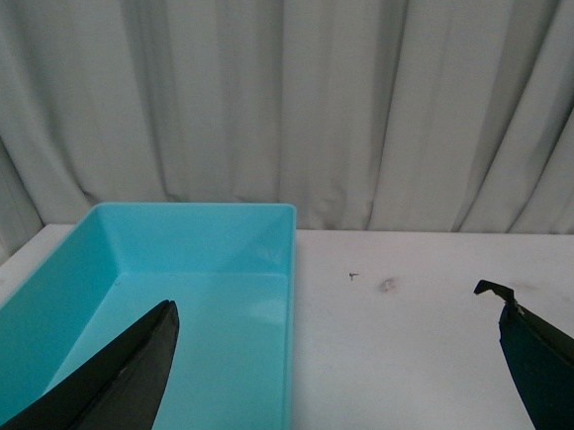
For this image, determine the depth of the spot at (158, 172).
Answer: 54.8 cm.
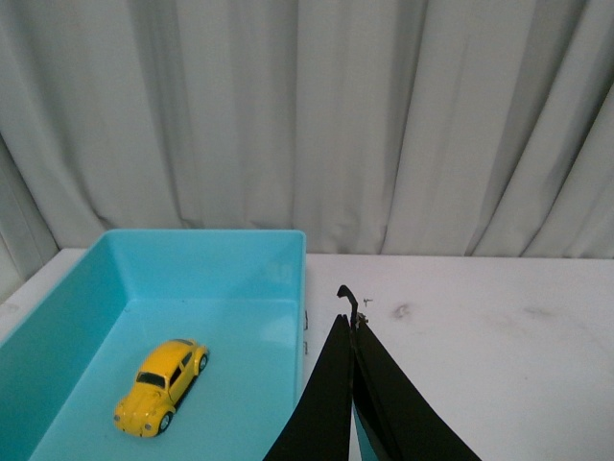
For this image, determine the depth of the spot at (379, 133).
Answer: 47.0 cm.
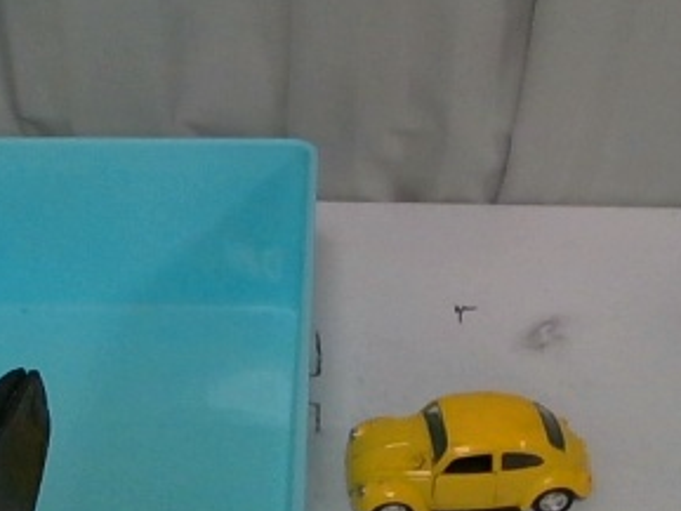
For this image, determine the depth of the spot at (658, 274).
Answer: 55.6 cm.
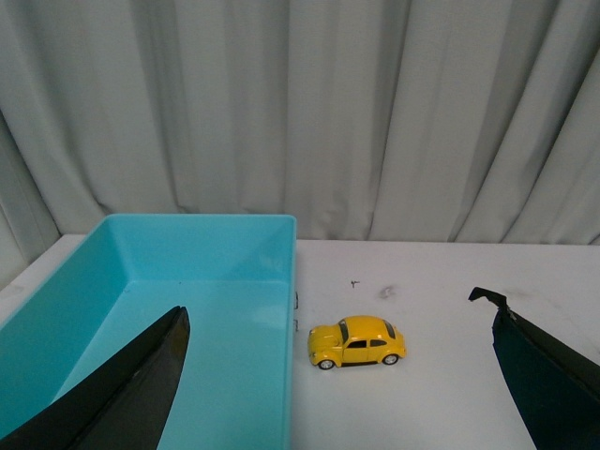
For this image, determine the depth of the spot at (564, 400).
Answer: 7.5 cm.
